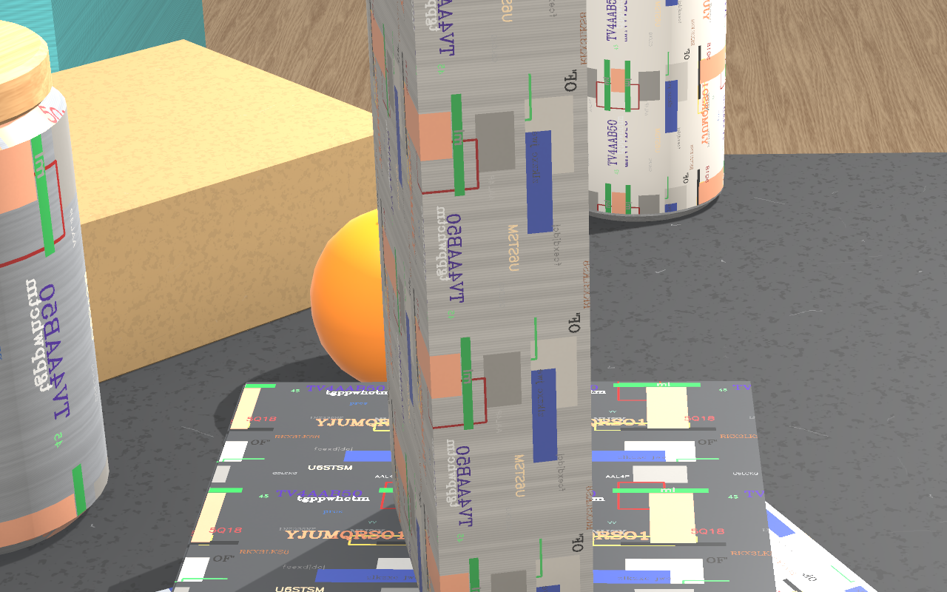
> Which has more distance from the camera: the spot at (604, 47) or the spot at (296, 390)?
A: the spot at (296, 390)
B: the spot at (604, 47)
B
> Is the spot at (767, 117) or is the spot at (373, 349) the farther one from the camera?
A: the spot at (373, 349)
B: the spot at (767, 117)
B
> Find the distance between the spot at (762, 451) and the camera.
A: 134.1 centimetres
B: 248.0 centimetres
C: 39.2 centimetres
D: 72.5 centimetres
D
